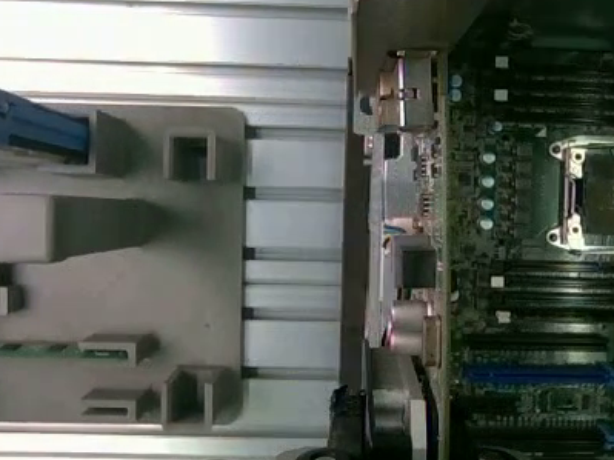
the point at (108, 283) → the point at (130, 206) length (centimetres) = 6.0
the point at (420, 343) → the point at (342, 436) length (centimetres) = 2.8
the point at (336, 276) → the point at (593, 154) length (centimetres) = 18.3
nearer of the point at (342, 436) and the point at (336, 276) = point at (342, 436)
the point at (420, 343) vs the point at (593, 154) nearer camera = point at (420, 343)
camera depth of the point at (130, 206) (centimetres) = 38.1
